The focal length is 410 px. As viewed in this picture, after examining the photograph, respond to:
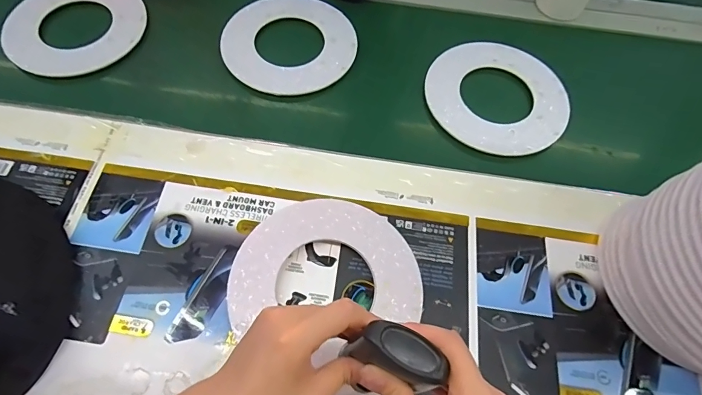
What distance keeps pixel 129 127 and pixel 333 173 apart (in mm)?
268

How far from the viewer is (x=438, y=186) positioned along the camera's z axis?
506mm

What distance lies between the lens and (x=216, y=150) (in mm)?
503

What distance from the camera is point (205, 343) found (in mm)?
407

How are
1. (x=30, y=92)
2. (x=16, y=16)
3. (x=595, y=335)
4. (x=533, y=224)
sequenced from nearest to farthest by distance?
(x=595, y=335), (x=533, y=224), (x=16, y=16), (x=30, y=92)

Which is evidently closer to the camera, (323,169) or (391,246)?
(391,246)

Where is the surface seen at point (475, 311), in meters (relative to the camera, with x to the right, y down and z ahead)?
(0.130, 0.120, 0.441)

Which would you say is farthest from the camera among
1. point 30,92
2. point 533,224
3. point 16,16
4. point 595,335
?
point 30,92

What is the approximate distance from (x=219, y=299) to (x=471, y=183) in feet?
1.05

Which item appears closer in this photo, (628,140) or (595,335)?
(595,335)

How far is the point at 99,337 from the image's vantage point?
40.4 centimetres

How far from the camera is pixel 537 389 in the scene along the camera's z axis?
414 mm

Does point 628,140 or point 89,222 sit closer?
point 89,222

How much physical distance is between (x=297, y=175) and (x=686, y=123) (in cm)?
63.8

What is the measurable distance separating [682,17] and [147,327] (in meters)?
0.88

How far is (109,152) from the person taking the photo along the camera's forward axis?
49.4 cm

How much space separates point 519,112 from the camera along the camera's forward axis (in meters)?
0.57

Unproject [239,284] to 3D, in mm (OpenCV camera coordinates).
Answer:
(-115, 89, 422)

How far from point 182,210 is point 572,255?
0.45 m

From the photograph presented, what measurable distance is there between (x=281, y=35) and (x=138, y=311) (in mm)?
416

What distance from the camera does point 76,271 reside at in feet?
1.41

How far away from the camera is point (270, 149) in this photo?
20.21 inches

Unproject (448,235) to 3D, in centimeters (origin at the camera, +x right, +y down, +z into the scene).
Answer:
(11.2, 4.3, 47.9)
